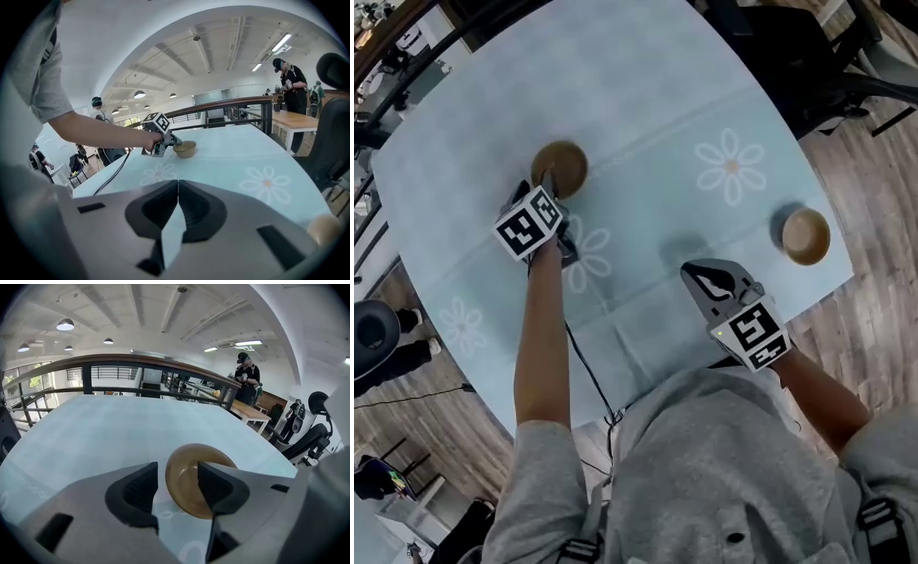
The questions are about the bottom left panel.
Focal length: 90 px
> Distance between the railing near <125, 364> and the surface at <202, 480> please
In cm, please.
66 cm or so.
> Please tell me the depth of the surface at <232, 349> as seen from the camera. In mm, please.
3352 mm or so.
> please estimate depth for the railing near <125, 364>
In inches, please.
About 18 in from the camera.
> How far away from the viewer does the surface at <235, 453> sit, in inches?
Around 9 in.
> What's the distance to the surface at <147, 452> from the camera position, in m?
0.19 m from the camera.
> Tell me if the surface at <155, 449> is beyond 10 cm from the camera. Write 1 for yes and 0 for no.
1
